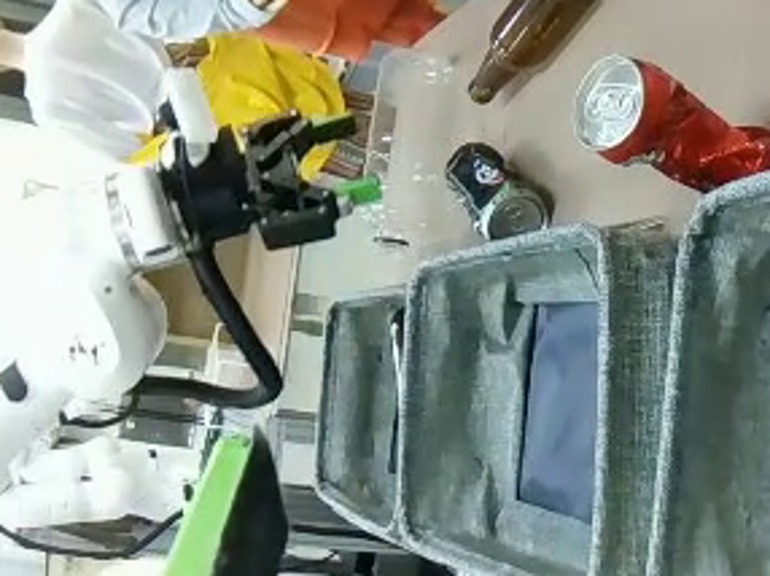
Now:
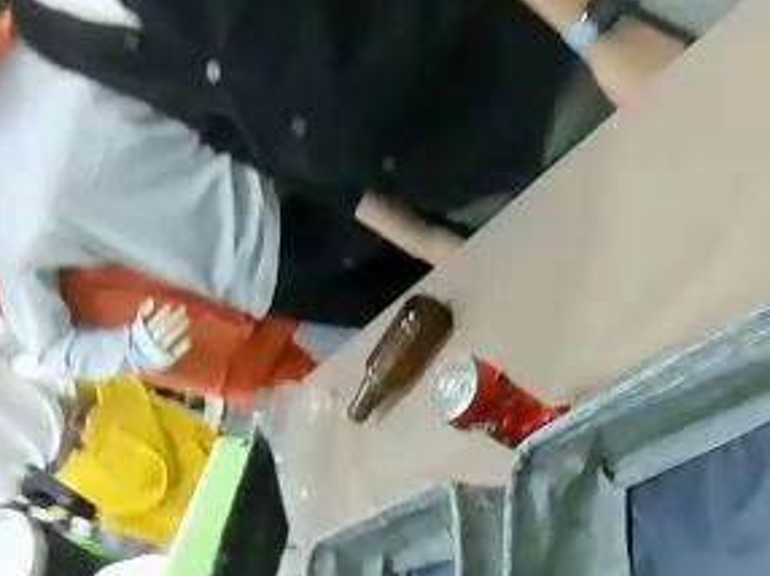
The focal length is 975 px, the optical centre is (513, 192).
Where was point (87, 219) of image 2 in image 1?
out of view
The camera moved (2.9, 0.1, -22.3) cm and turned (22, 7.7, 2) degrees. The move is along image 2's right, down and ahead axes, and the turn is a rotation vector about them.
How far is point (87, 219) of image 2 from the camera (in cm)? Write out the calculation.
Match in image 1: out of view, so can't triangulate
Depth by eye ≈ 136.9 cm
